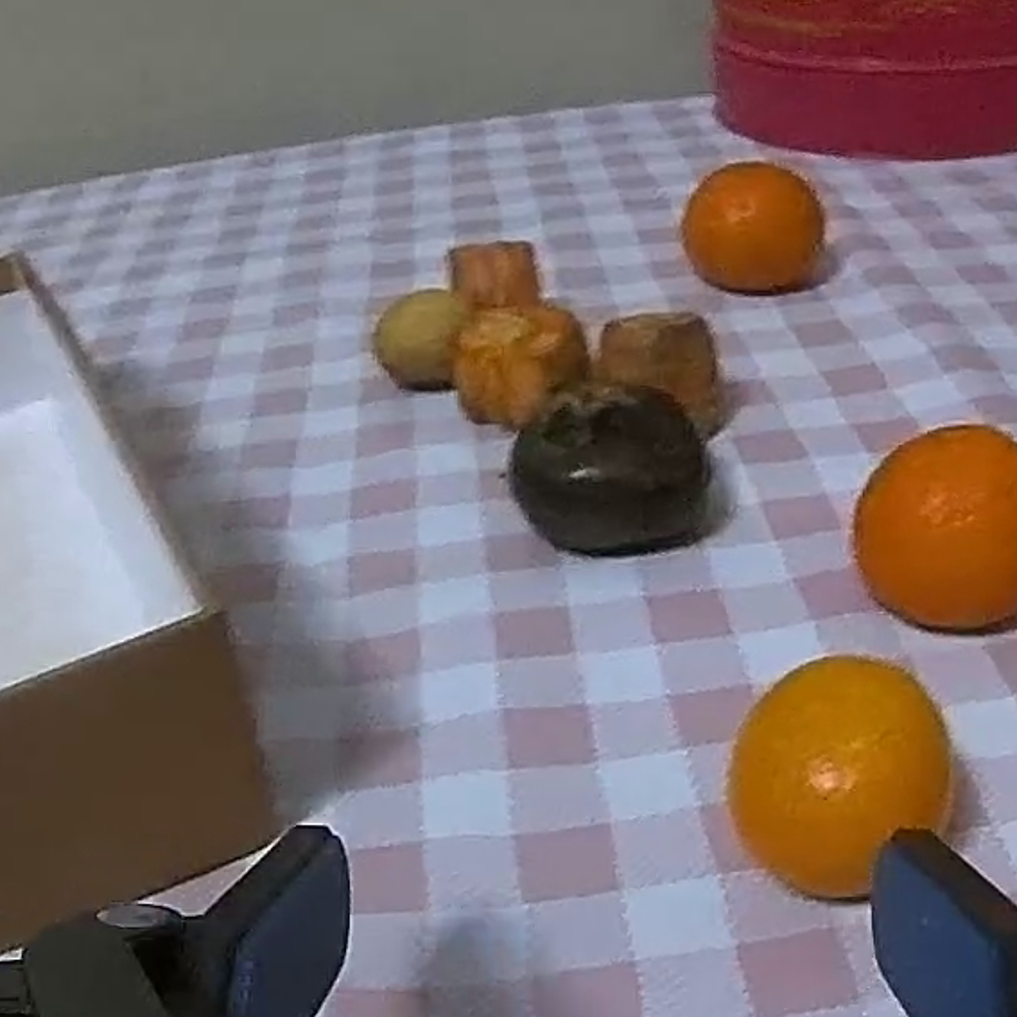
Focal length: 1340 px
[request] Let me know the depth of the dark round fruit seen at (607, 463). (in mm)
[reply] Approximately 268 mm
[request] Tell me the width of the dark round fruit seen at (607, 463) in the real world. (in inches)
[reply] Approximately 1.6 in
